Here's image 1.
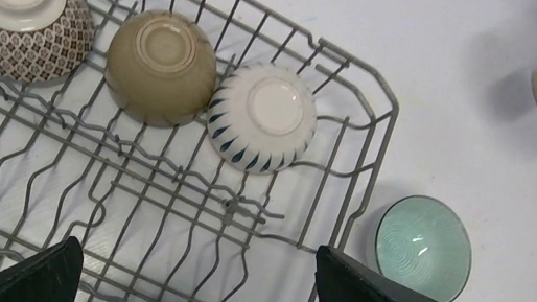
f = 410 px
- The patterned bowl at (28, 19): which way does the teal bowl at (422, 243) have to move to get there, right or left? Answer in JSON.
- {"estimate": "left"}
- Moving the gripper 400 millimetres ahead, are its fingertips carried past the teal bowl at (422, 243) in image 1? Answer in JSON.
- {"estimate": true}
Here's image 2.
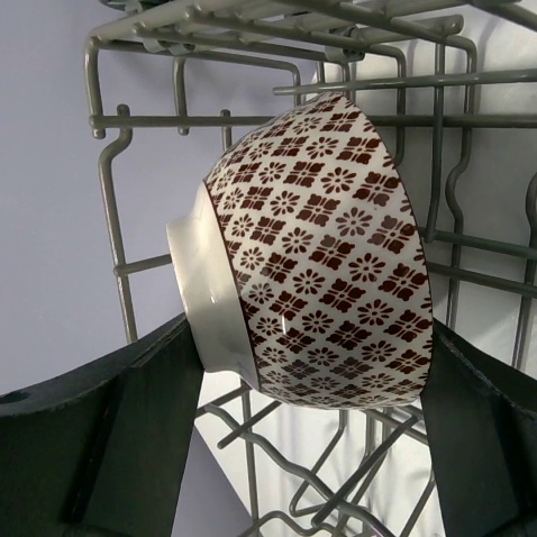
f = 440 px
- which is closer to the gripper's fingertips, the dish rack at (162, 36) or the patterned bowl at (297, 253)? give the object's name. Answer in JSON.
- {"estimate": "patterned bowl"}
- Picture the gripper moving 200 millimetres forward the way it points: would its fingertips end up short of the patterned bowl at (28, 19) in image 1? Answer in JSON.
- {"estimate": true}
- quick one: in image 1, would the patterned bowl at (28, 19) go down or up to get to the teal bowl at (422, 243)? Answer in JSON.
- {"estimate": "down"}
